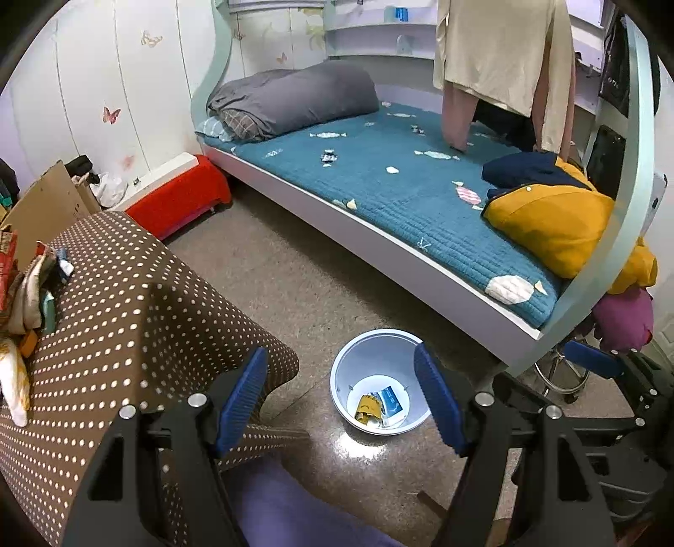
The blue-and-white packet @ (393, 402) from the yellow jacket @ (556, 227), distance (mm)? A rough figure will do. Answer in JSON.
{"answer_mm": 627}

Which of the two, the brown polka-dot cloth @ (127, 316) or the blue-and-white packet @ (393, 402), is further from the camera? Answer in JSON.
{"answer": "blue-and-white packet"}

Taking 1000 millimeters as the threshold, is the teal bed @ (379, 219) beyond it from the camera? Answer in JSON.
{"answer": false}

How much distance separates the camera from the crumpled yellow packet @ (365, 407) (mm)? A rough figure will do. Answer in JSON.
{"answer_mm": 651}

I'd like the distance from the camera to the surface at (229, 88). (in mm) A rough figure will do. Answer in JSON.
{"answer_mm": 1113}

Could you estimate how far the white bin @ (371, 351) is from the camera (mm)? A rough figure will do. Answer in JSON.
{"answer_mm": 650}

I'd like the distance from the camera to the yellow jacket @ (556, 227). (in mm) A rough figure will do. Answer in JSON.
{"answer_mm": 371}

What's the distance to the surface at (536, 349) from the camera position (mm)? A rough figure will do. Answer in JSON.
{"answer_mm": 394}

